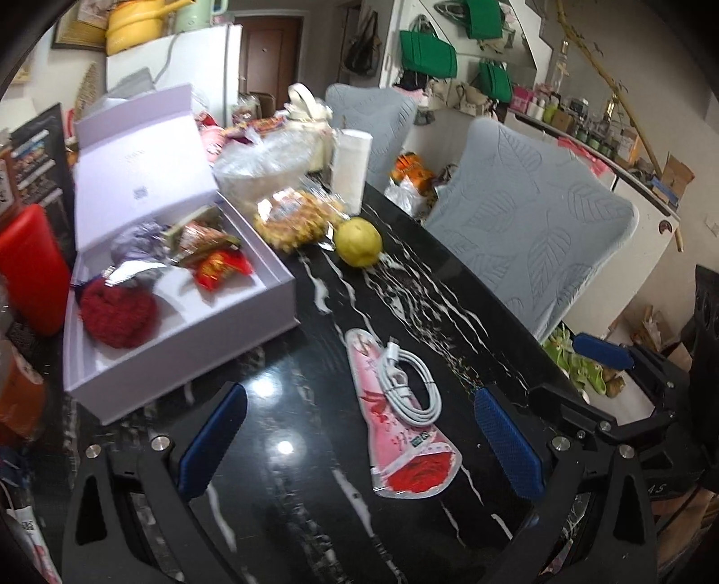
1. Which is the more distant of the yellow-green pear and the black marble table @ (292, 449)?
the yellow-green pear
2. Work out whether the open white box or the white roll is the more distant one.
the white roll
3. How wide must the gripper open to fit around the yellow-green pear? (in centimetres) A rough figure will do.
about 6 centimeters
